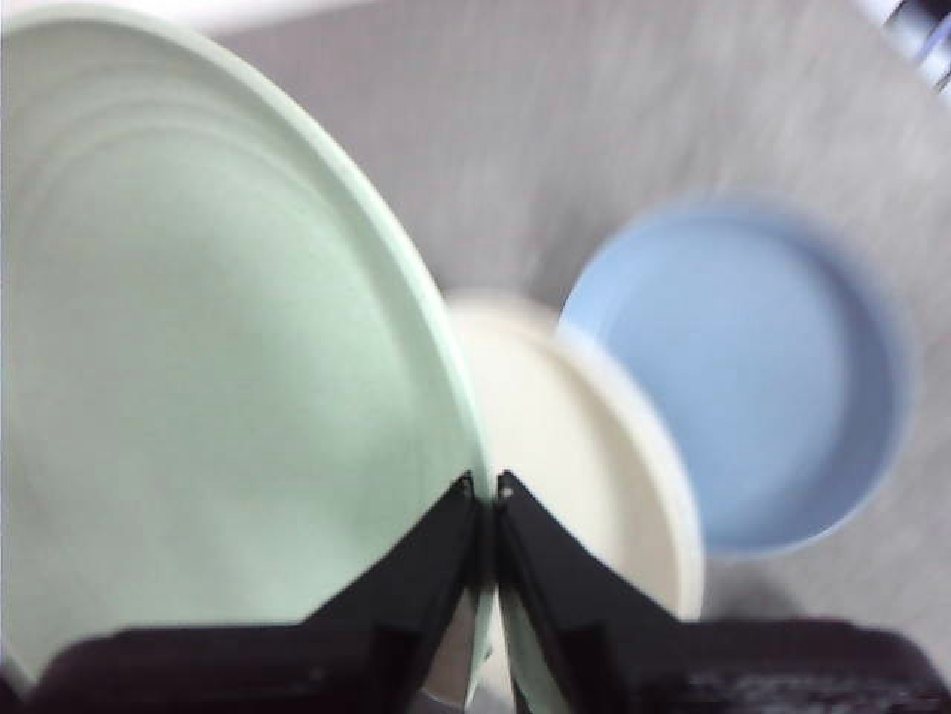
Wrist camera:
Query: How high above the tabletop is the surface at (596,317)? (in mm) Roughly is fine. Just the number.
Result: 77
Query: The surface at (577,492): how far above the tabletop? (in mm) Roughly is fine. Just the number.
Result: 122
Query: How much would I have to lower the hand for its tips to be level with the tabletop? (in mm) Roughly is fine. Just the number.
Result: 285
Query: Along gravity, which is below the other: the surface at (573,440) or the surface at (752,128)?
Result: surface at (752,128)
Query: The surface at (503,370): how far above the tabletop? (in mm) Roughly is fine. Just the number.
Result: 126
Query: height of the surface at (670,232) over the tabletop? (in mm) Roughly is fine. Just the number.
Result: 133
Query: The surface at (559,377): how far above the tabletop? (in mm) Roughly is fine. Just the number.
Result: 150
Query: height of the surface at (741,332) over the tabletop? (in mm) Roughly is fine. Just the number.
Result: 118
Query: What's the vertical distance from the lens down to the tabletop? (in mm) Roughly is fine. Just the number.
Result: 415
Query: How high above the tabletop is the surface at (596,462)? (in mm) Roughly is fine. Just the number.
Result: 143
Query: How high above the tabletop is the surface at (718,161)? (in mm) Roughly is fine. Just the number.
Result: 0
